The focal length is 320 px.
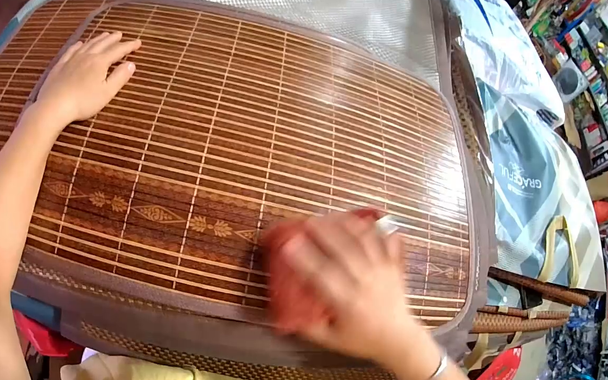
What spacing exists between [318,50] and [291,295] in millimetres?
342

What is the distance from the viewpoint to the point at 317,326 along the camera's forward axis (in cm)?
27.2

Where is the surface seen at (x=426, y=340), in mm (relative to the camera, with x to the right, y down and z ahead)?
(132, 147, 285)

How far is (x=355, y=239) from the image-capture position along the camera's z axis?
0.290m

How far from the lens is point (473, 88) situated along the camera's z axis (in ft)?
1.907

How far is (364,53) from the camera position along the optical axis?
0.498 metres

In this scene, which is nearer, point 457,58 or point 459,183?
point 459,183

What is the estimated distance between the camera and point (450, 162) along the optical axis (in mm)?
447

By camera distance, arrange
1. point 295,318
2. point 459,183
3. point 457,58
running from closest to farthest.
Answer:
point 295,318 < point 459,183 < point 457,58

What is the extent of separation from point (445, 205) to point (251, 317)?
28.9 cm

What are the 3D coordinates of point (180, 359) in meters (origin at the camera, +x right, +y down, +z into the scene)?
(-0.132, 0.201, 0.320)

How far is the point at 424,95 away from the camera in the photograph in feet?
1.628

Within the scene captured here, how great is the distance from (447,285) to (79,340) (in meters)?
0.471

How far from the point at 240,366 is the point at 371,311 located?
175 millimetres

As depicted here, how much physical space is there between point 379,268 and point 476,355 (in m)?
0.462

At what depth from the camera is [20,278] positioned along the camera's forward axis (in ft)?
0.849

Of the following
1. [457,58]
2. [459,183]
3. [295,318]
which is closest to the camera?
[295,318]

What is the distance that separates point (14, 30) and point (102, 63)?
0.217 m

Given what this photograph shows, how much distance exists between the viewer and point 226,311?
29.0 centimetres

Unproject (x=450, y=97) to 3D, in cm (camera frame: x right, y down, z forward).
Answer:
(27.3, -15.8, 52.4)

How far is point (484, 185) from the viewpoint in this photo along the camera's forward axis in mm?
505

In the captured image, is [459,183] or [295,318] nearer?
[295,318]

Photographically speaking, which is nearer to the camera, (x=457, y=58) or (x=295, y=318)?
(x=295, y=318)
